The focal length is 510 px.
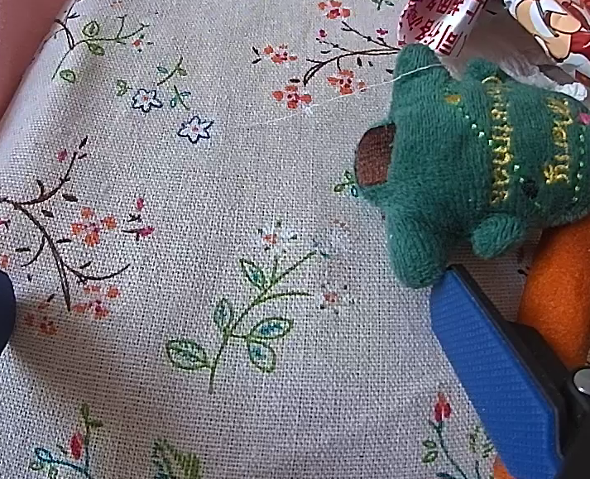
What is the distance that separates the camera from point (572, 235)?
11.2 cm

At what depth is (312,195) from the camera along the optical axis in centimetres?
13.1

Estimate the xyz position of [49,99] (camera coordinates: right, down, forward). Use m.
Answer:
(-0.072, -0.039, 0.134)

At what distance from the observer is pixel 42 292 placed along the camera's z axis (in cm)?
11.1

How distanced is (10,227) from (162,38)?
0.251ft

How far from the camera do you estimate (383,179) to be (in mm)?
122

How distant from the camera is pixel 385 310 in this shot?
11.9cm

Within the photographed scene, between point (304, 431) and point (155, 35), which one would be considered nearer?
point (304, 431)

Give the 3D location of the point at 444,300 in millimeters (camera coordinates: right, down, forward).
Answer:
(33, 15, 111)

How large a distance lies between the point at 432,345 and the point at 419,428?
0.78 inches

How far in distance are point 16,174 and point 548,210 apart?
134 mm

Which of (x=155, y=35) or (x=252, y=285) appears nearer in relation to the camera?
(x=252, y=285)

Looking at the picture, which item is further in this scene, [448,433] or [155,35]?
[155,35]

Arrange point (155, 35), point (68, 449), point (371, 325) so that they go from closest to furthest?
1. point (68, 449)
2. point (371, 325)
3. point (155, 35)

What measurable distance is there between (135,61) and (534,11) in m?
0.116

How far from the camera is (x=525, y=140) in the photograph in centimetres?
10.6

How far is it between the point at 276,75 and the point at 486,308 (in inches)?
3.60

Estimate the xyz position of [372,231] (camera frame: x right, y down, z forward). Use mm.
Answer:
(19, -2, 128)

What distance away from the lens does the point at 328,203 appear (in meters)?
0.130

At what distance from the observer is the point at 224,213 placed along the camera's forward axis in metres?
0.126

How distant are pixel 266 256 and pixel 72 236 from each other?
0.048 m

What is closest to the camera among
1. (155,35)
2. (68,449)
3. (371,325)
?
(68,449)

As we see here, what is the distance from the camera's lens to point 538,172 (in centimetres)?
10.5
